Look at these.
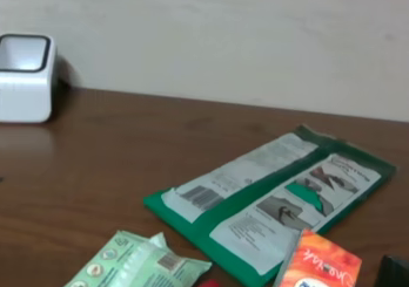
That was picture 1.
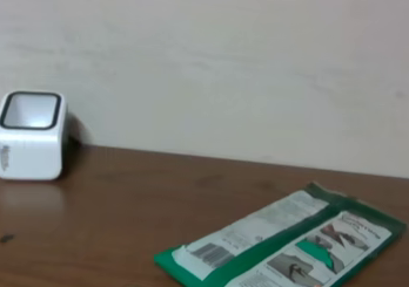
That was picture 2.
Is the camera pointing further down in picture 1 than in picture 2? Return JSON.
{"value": "yes"}
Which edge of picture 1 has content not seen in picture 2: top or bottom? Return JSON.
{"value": "bottom"}
